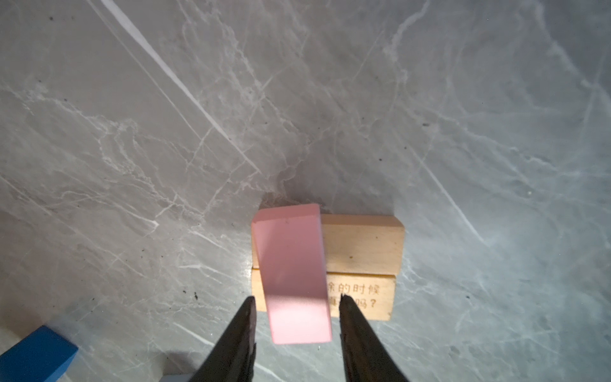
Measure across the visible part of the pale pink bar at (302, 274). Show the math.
Physical size ≈ 2.8 cm
Endpoints: (262, 279), (325, 272)
Apparent size = √((325 − 262)² + (279 − 272)²) = 63 px
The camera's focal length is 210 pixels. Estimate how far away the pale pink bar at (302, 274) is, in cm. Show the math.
Depth = focal length × physical size / apparent size = 210 × 2.8 / 63 = 9.3 cm
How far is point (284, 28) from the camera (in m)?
0.100
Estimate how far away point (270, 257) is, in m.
0.093
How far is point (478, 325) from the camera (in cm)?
12.7
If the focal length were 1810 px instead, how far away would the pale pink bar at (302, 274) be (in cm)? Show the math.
Depth = focal length × physical size / apparent size = 1810 × 2.8 / 63 = 80.4 cm
